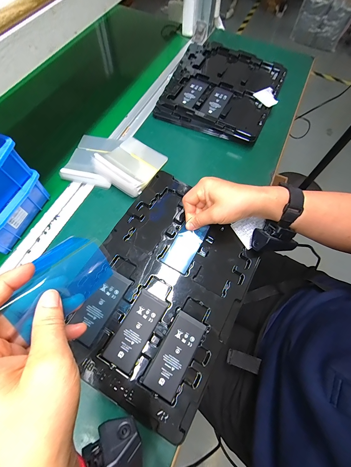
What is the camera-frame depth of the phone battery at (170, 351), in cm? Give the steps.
Edges: (193, 317), (155, 393)
Actual span parallel to the image plane ≈ 11.2 cm
Span in the image = √((193 - 155)² + (393 - 317)²) = 85 px
Focal length ≈ 220 px
Depth = focal length · actual span / span in the image = 220 · 11.2 / 85 = 29.0 cm
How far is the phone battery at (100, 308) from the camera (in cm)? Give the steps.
Edges: (122, 276), (79, 341)
Actual span parallel to the image plane ≈ 11.1 cm
Span in the image = √((122 - 79)² + (341 - 276)²) = 78 px
Depth = focal length · actual span / span in the image = 220 · 11.1 / 78 = 31.3 cm
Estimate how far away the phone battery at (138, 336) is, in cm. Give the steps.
Edges: (155, 296), (115, 366)
Actual span parallel to the image plane ≈ 11.0 cm
Span in the image = √((155 - 115)² + (366 - 296)²) = 81 px
Depth = focal length · actual span / span in the image = 220 · 11.0 / 81 = 29.9 cm
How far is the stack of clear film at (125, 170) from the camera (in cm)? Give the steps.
Edges: (94, 153), (141, 192)
Actual span parallel to the image plane ≈ 11.2 cm
Span in the image = √((141 - 94)² + (192 - 153)²) = 61 px
Depth = focal length · actual span / span in the image = 220 · 11.2 / 61 = 40.4 cm
